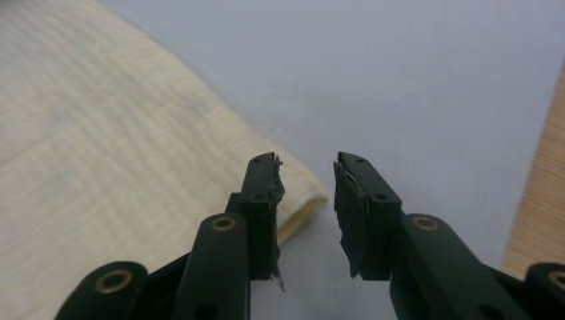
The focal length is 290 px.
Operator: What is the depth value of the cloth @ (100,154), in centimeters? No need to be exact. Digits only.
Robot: 17
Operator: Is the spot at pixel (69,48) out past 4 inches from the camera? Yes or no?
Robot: Yes.
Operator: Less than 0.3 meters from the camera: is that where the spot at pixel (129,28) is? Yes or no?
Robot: Yes.
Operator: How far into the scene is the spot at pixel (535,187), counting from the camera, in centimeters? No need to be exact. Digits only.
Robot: 15
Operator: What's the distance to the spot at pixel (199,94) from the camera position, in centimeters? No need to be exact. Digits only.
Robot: 18
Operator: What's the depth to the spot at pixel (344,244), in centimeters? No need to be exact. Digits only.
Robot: 9
